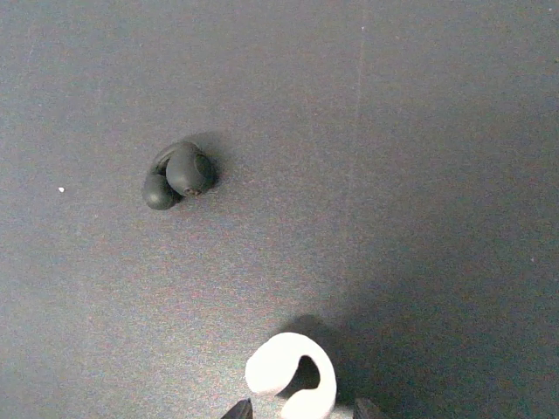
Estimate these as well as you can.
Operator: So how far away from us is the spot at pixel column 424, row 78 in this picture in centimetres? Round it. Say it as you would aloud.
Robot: eleven centimetres
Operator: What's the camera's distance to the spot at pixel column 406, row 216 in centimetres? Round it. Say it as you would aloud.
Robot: eleven centimetres
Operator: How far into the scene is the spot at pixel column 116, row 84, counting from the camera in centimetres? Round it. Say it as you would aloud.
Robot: sixteen centimetres
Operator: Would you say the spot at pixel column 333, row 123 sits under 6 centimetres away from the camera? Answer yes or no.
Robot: no
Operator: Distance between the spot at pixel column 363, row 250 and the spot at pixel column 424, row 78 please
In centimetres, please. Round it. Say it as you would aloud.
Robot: six centimetres
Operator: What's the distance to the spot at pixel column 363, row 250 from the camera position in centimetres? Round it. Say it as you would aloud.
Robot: eleven centimetres
